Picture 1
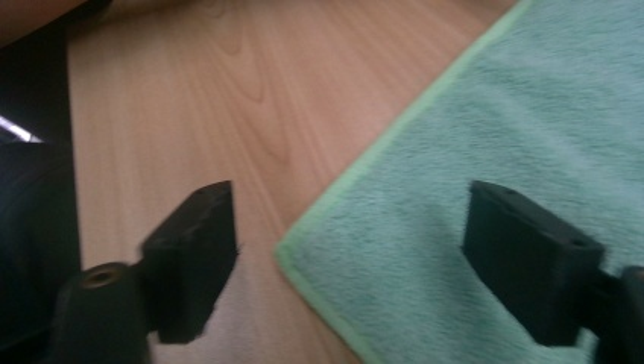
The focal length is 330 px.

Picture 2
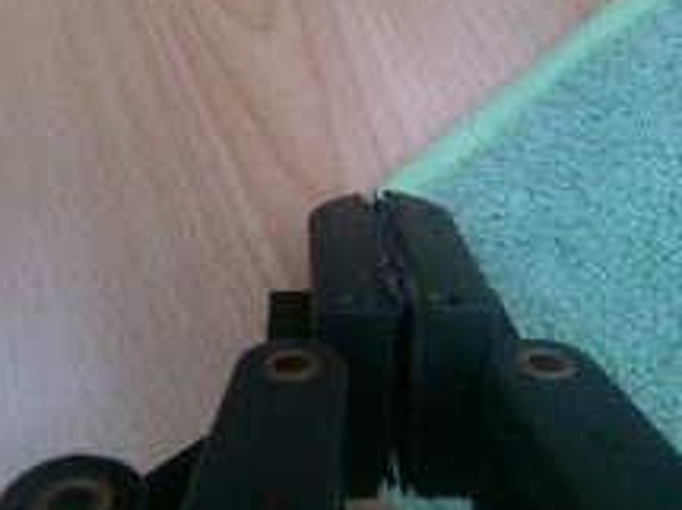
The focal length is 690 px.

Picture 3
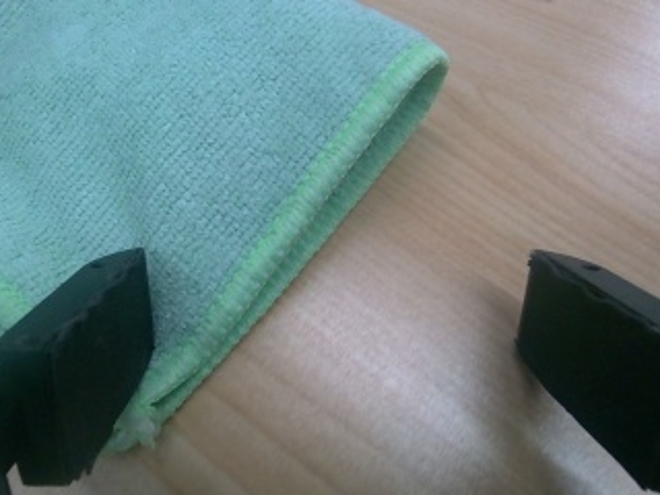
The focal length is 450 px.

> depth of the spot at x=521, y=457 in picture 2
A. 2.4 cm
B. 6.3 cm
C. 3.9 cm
B.
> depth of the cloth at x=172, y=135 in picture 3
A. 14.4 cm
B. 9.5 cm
B.
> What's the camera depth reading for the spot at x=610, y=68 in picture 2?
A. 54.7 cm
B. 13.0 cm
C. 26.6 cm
B.
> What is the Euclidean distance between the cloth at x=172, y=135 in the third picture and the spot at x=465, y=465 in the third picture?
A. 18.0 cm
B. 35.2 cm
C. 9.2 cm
C.
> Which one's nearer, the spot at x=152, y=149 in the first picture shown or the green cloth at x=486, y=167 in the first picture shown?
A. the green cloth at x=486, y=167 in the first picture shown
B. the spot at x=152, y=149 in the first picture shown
A.
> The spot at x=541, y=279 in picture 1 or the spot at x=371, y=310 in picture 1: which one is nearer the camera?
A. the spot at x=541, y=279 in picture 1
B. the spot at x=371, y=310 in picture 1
A.
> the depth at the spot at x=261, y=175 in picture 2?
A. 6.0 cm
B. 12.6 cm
B.
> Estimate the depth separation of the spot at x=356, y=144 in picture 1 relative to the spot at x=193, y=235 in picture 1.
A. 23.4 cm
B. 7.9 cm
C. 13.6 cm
B.
